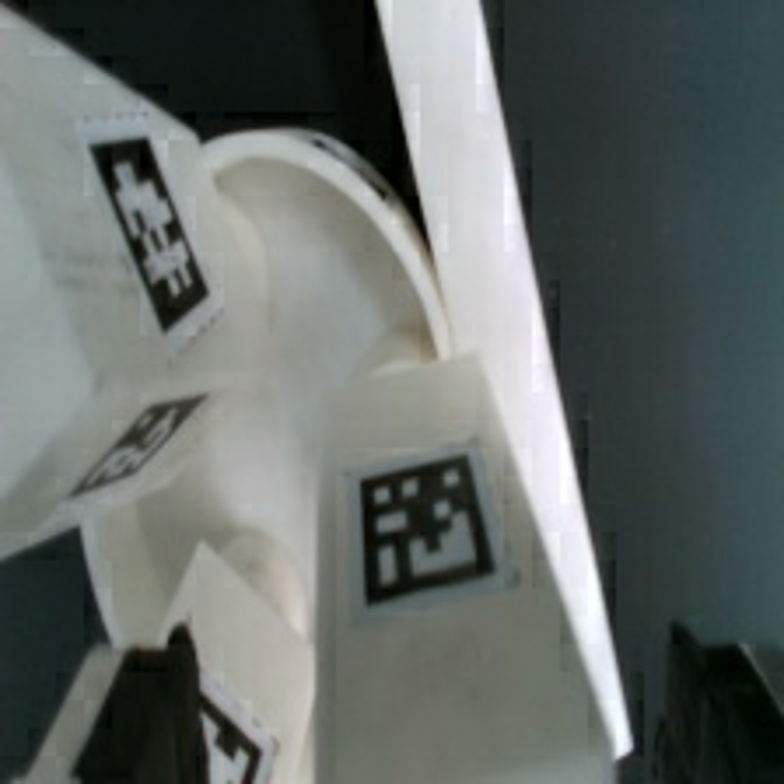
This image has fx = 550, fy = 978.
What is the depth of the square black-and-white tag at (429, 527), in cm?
8.8
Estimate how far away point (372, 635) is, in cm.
7.8
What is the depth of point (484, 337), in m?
0.129
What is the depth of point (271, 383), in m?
0.158
